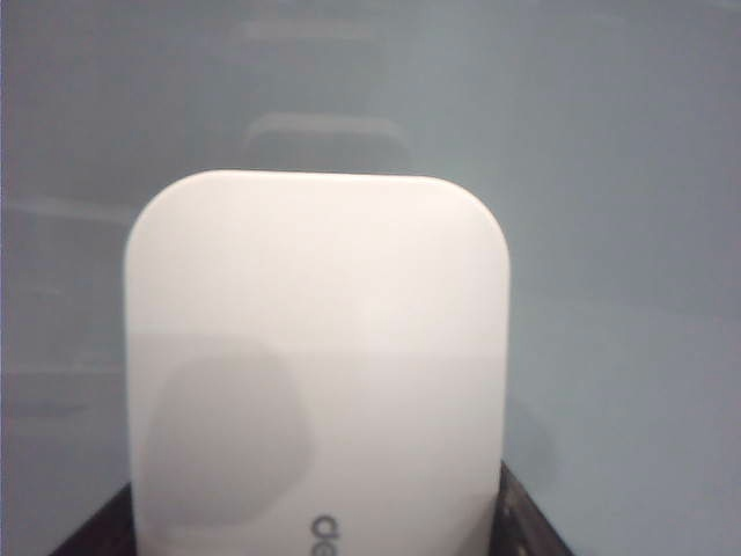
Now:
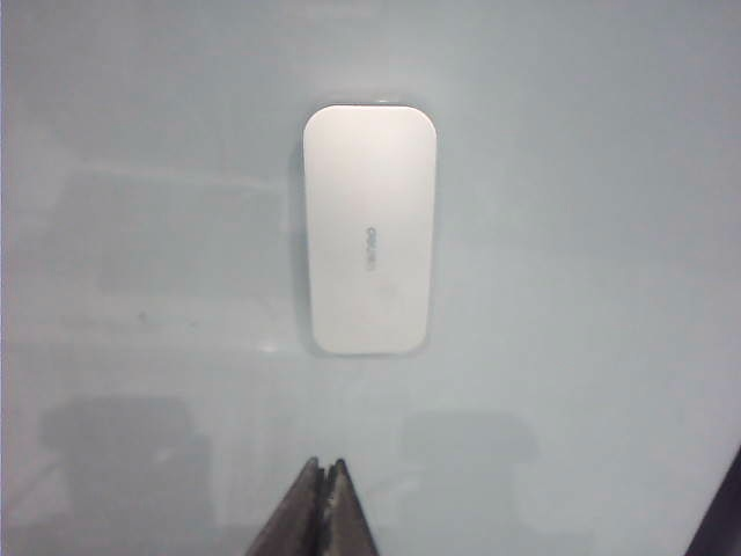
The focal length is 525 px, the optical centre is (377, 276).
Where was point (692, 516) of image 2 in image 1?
out of view
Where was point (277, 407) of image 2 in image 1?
out of view
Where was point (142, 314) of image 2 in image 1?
out of view
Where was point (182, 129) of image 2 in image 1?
out of view
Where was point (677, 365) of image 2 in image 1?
out of view
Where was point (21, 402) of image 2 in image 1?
out of view
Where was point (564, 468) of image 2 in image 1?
out of view
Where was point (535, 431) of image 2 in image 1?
out of view
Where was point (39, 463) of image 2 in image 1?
out of view
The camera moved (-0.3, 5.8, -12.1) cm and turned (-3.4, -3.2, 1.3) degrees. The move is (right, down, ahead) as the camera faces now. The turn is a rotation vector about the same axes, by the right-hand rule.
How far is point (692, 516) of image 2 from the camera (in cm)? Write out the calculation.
Same point in image 1: out of view, so can't triangulate
Depth ≈ 38.9 cm
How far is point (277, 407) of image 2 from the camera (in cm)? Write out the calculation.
Same point in image 1: out of view, so can't triangulate
Depth ≈ 32.7 cm
